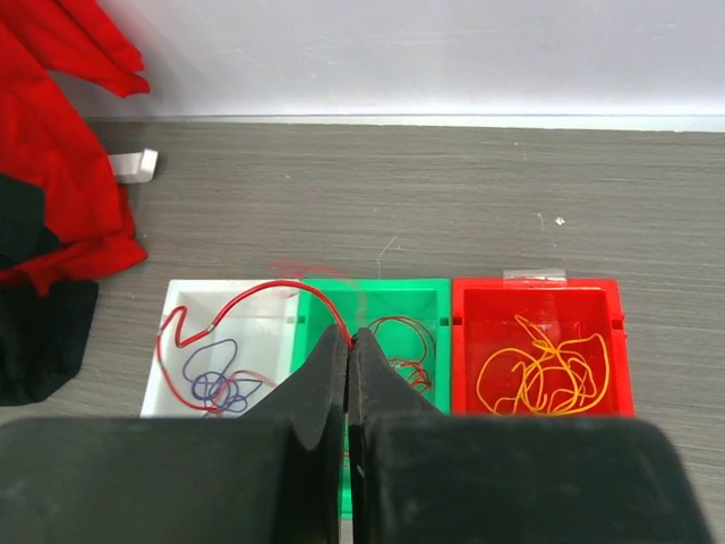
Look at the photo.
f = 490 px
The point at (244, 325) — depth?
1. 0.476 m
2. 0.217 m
1. 0.476 m

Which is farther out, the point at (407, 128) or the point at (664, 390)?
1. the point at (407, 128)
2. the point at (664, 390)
1. the point at (407, 128)

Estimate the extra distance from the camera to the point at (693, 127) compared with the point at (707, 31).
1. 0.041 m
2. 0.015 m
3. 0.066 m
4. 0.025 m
3. 0.066 m

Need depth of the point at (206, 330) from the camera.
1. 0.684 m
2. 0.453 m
2. 0.453 m

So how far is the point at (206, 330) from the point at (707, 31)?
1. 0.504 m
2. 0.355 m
1. 0.504 m

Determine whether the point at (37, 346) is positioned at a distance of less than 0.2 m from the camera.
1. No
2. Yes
1. No

